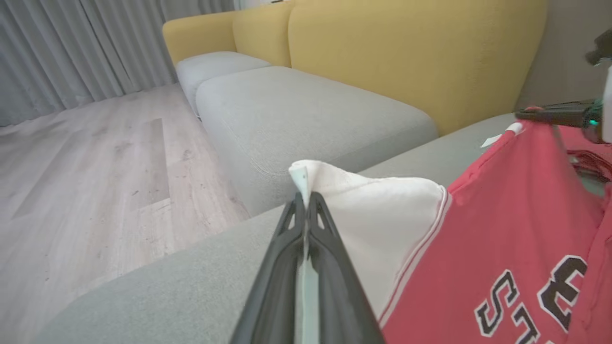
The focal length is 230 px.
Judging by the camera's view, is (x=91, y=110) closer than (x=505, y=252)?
No

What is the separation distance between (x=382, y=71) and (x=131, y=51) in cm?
308.1

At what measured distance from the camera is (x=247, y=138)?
2.086ft

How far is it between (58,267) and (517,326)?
1196mm

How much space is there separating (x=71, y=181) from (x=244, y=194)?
49.64 inches

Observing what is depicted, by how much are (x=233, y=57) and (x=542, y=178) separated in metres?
2.01

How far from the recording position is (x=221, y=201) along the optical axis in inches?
38.30

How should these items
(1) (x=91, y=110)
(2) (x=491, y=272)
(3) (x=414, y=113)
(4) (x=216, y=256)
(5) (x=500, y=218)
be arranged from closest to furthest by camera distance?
(2) (x=491, y=272) < (5) (x=500, y=218) < (4) (x=216, y=256) < (3) (x=414, y=113) < (1) (x=91, y=110)

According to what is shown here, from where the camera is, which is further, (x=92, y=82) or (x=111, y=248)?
(x=92, y=82)

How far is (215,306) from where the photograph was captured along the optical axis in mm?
245

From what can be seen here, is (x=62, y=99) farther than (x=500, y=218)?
Yes

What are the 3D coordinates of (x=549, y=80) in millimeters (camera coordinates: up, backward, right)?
(309, -661, 737)

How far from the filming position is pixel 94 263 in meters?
0.77

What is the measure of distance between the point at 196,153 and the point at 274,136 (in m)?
0.93

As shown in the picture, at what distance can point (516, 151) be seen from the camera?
0.924ft

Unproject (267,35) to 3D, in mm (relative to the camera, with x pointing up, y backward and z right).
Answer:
(990, -1550, -255)

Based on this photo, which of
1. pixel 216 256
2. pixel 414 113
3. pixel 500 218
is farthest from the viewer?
pixel 414 113

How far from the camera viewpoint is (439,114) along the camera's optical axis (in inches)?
27.63

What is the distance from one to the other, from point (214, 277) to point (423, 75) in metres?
0.77

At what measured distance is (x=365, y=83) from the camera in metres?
0.93

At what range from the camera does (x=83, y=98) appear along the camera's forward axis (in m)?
2.56

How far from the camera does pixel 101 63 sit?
249.3 centimetres

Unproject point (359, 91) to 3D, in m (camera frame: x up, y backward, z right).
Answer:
(0.326, -0.831, 0.194)
